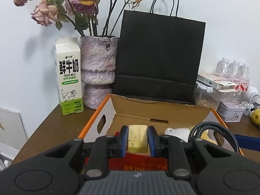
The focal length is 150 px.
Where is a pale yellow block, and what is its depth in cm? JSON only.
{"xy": [137, 138], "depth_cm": 12.9}
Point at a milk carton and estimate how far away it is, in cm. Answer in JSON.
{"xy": [69, 79], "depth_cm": 40.1}
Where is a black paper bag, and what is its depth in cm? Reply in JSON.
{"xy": [159, 60], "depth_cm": 43.5}
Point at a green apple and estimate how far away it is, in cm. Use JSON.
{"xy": [259, 116], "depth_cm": 44.7}
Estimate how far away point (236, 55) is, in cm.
52.8
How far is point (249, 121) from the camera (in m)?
0.501
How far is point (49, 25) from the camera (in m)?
0.298
